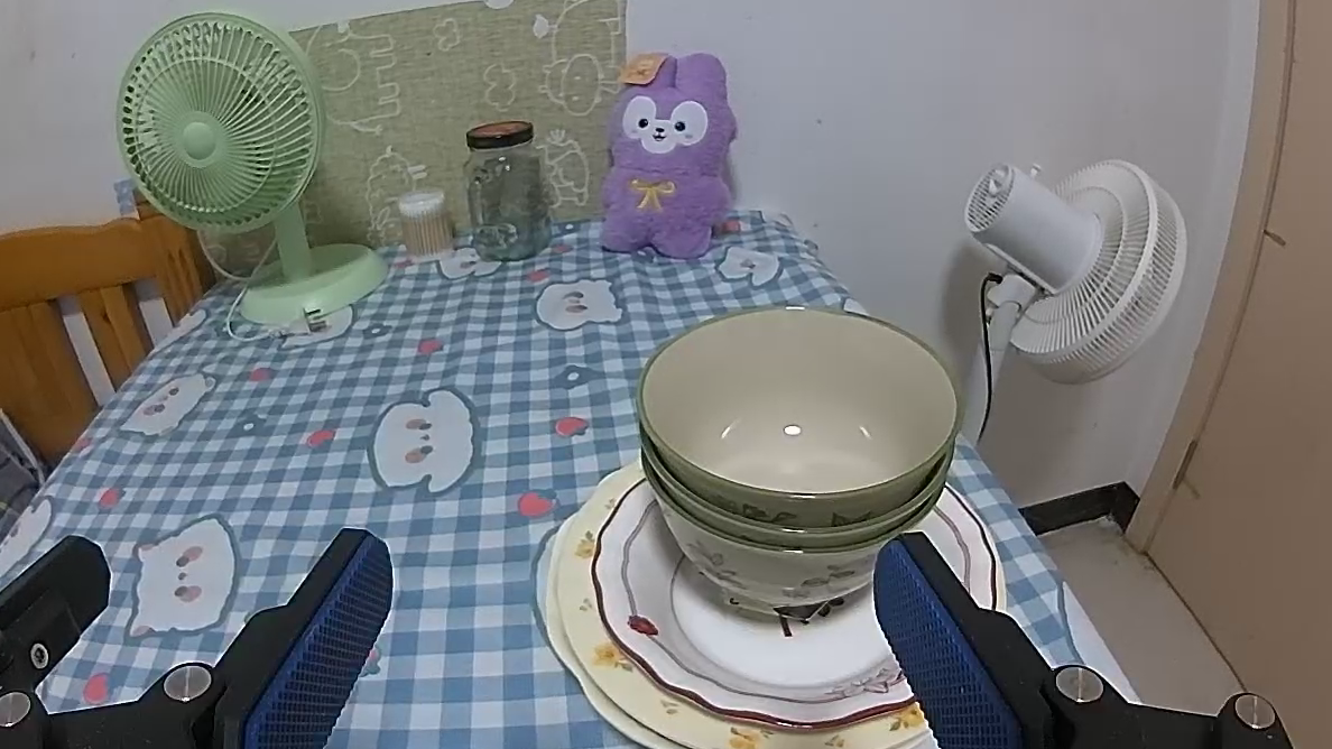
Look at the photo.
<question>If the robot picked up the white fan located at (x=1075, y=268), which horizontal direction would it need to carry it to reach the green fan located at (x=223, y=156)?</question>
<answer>left</answer>
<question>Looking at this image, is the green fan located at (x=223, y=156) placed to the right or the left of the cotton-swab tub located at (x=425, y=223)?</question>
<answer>left</answer>
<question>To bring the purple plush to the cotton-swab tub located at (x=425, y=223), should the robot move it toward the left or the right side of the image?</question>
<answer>left</answer>
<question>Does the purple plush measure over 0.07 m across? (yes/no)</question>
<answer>yes</answer>
